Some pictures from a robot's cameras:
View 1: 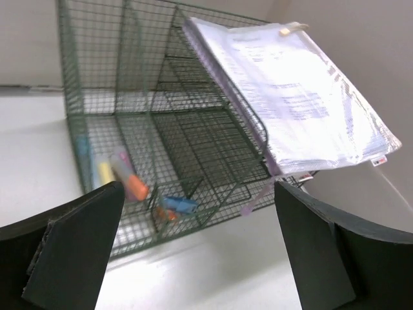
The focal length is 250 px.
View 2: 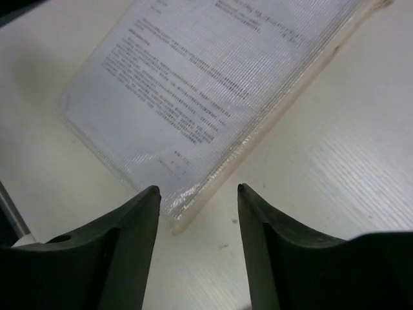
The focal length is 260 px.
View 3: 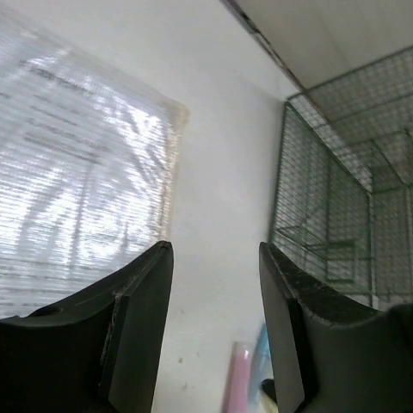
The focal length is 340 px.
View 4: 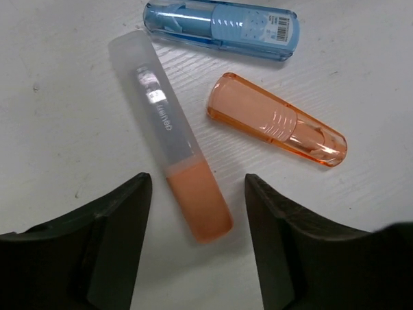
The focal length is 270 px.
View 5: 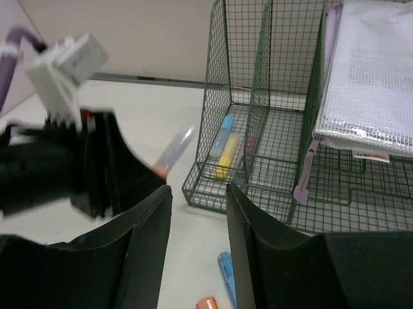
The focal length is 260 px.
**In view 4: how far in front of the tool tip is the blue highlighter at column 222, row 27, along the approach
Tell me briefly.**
0.058 m from the fingertips.

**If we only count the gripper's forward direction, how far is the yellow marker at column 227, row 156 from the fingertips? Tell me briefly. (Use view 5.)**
Estimated 0.230 m.

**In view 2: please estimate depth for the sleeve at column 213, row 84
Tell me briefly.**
Close to 0.280 m.

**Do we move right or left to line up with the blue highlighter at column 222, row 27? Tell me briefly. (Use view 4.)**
Hmm, right.

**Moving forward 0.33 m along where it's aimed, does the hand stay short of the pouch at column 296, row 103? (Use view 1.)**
no

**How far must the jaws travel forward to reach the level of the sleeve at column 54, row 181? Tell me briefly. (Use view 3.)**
About 0.109 m, forward only.

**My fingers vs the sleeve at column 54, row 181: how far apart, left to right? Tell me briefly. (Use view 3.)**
0.135 m to the left, more or less.

